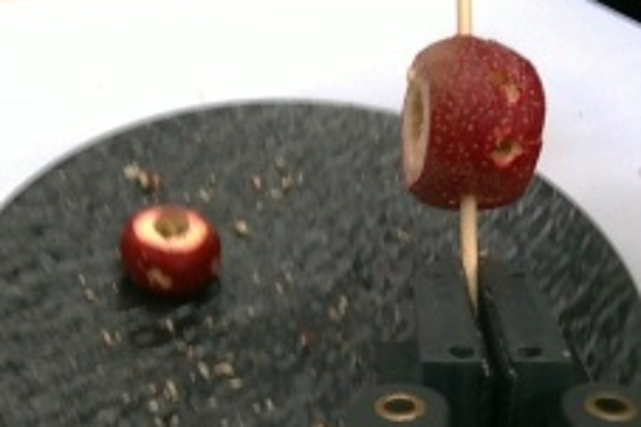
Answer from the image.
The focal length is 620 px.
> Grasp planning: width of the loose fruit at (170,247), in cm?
about 2.8 cm
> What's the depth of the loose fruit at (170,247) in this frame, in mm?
about 183 mm
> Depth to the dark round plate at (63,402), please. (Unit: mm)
about 151 mm
